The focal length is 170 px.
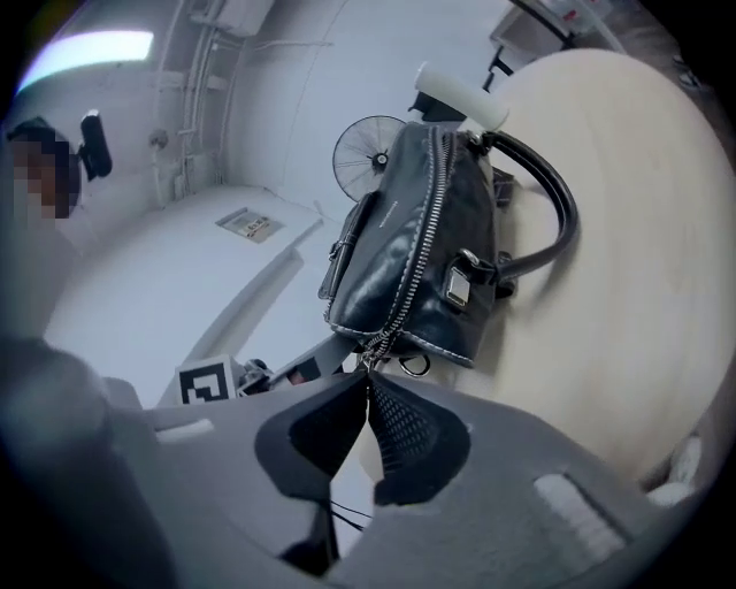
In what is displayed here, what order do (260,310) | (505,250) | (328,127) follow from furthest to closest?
(328,127) → (260,310) → (505,250)

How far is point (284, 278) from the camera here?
1.303 m

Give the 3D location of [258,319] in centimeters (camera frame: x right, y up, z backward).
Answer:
(-71.6, -21.5, -100.8)

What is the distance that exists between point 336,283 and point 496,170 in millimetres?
228

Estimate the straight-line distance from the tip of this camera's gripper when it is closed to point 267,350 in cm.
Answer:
105.1

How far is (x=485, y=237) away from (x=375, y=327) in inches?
3.57

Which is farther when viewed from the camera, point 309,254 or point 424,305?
point 309,254

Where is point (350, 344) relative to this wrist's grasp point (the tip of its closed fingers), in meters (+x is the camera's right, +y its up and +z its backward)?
(-0.011, -0.006, -0.064)

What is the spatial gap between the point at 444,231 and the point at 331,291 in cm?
16.6

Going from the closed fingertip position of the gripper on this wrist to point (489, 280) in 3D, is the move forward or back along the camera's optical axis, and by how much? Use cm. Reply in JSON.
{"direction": "back", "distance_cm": 2.2}

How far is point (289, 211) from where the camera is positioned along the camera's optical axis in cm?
174.5

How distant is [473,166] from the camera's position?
0.343ft

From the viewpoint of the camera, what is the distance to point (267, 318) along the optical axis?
3.418 ft

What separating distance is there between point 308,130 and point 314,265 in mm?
1397

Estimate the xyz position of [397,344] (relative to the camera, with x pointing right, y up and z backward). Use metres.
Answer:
(0.019, -0.037, -0.107)

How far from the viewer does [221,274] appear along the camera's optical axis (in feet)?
3.121

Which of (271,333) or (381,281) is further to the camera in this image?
(271,333)

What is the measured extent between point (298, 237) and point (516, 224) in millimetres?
1630

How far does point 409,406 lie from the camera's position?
0.218ft

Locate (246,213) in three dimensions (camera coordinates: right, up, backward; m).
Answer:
(-1.236, 0.740, -1.475)

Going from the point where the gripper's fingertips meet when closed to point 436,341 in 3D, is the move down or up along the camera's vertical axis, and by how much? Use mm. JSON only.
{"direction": "up", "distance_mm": 22}

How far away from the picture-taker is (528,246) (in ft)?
0.361

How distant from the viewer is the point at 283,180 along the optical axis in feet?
5.649

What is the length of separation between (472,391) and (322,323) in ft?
3.779

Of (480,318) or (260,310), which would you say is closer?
(480,318)

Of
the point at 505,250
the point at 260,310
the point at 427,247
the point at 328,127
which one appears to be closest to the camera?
the point at 427,247

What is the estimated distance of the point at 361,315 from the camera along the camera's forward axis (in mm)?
95
